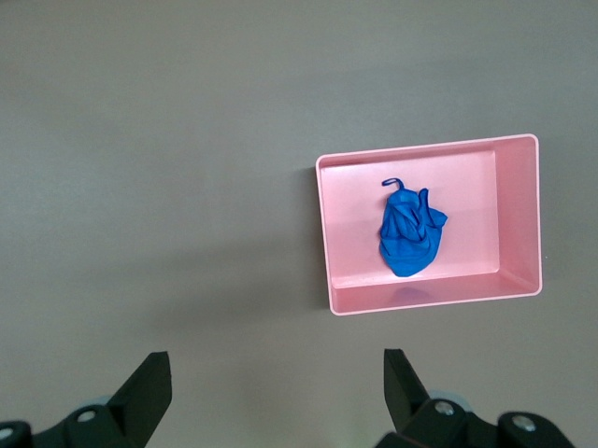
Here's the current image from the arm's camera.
Query: What is the distance between the spot at column 508, row 17 and the bin seen at column 519, row 219, measured point to point, in cm?
Result: 32.8cm
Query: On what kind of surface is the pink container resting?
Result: It is resting on a smooth, plain grey surface.
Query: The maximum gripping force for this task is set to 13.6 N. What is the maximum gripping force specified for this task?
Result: The maximum gripping force is specified as 13.6 N.
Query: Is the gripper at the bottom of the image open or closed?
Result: The gripper is open.
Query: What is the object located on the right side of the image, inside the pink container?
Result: It is a crumpled blue piece of fabric with a small loop at its top.
